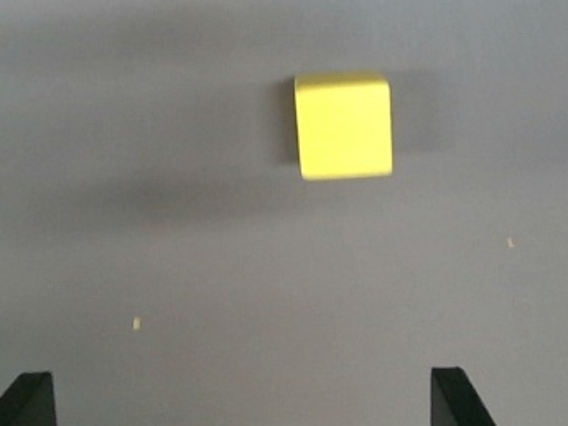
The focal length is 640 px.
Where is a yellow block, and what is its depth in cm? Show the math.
Location: (341, 106)
Endpoints: (298, 128), (390, 123)
Apparent span = sqrt((390 - 298)^2 + (128 - 123)^2) = 92 px
Real span: about 4.7 cm
Depth = focal length * real span / apparent span = 640 * 4.7 / 92 = 32.7 cm
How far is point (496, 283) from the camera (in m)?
0.405
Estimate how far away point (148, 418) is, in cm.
43.1
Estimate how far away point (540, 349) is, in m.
0.416
